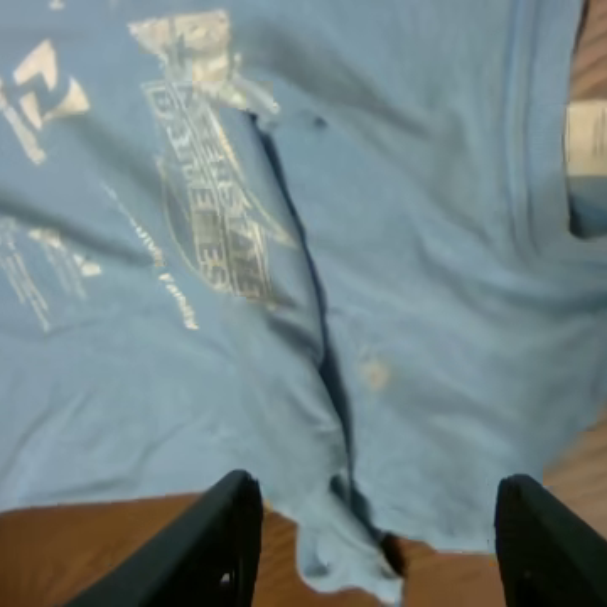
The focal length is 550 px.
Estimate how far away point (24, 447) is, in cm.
40.6
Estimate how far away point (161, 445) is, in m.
0.345
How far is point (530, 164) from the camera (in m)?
0.208
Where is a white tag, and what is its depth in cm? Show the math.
Position in the image: (604, 118)
Edges: (602, 100), (602, 174)
Size in the image = 174 - 100 = 74 px
Actual size ~ 2.6 cm
Depth = focal length * actual size / size in the image = 550 * 2.6 / 74 = 19.3 cm
